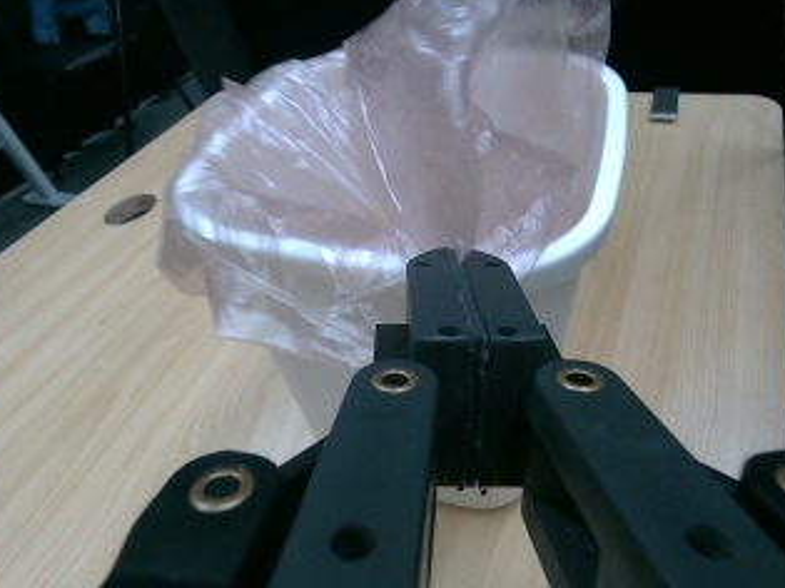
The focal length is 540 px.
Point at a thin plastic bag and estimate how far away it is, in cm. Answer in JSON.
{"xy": [394, 148], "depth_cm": 17.6}
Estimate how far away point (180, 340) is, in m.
0.356
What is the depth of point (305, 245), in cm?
15.5
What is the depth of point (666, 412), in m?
0.259
